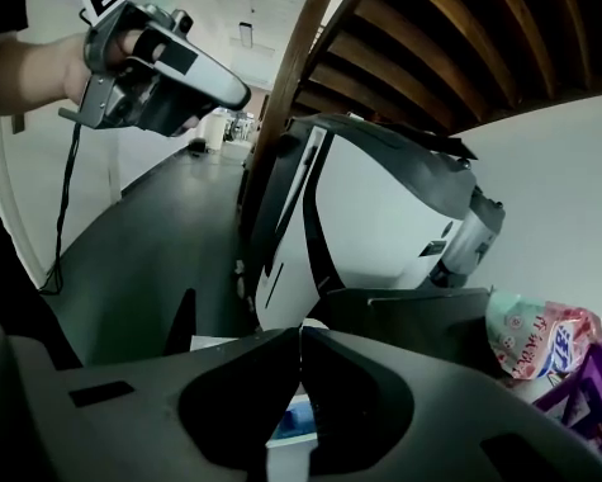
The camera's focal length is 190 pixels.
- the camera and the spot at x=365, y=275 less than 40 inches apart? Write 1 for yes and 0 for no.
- 1
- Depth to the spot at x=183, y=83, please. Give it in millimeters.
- 108 millimeters
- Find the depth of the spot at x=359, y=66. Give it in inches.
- 34 inches
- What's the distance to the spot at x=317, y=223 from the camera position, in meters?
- 0.51 meters
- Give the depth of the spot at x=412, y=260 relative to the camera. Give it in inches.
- 18 inches
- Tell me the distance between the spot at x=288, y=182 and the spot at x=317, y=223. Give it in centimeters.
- 21 centimeters
